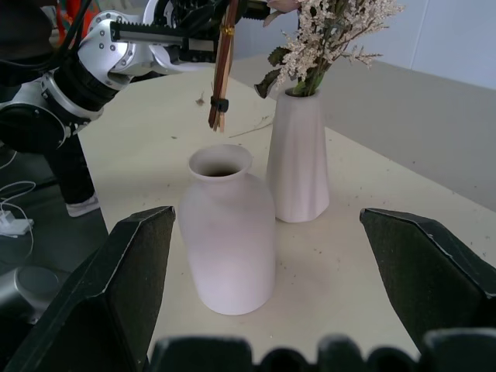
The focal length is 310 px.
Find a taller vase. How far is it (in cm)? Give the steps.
Position in the image: (297, 167)
Endpoints: (269, 158), (325, 154)
Apparent size = √((325 − 269)² + (158 − 154)²) = 56 px
Physical size ≈ 6.0 cm
Depth = focal length × physical size / apparent size = 310 × 6.0 / 56 = 33.2 cm
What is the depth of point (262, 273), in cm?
25.6
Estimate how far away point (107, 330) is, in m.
0.061
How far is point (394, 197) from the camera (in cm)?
39.4
